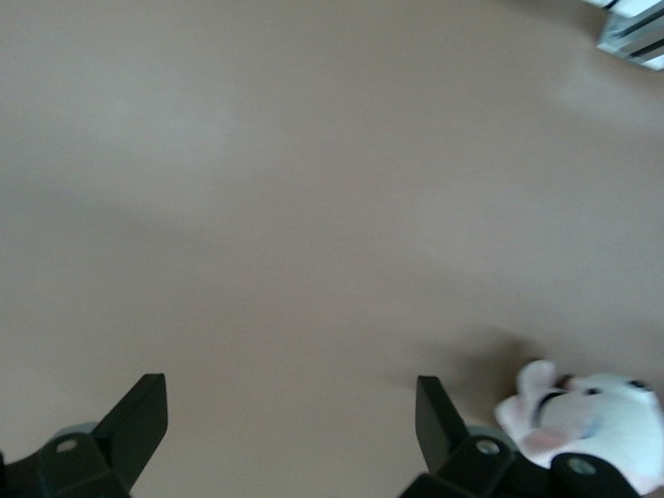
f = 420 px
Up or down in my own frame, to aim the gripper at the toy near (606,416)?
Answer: To aim directly at the toy near (606,416), the end effector must shift, in its own frame, down.
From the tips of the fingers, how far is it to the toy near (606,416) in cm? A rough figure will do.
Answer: Straight-line range from the fingertips to the toy near (606,416): 36 cm.
